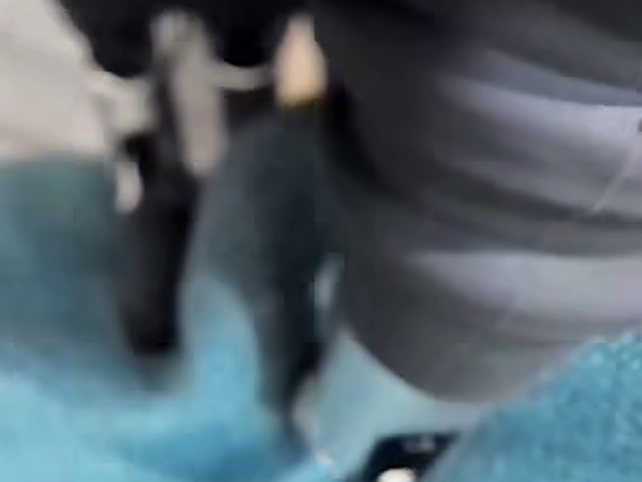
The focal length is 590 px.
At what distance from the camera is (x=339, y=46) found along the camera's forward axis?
0.075 m

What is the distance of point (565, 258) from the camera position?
7.8 cm

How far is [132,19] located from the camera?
0.122 m

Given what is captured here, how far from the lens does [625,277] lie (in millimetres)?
80

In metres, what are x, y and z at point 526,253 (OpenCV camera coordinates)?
(0.027, 0.002, 0.077)

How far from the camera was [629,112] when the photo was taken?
0.214ft

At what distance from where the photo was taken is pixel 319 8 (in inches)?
2.96

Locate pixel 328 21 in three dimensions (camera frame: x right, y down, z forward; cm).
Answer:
(0.1, -2.7, 7.5)

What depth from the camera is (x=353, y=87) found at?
0.076 meters

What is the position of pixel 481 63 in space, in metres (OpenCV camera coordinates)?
(0.017, -0.019, 0.065)

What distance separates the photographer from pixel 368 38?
0.235 ft

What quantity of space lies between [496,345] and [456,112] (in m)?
0.034

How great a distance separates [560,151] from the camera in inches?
2.60
